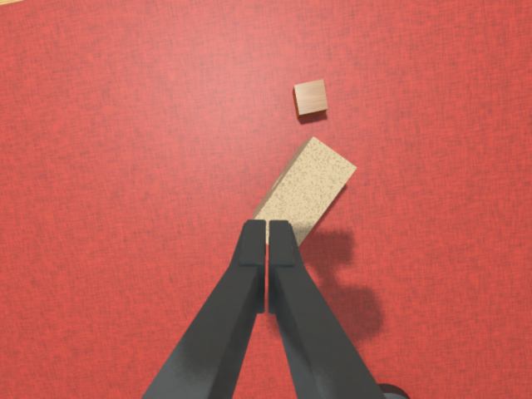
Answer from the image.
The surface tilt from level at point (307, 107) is 1 degree.
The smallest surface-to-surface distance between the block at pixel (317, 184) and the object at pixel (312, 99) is 3.1 centimeters.
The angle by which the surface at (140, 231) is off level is 0 degrees.
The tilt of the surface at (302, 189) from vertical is 90 degrees.
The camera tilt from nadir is 8 degrees.
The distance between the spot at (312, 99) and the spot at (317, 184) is 11.6 centimeters.
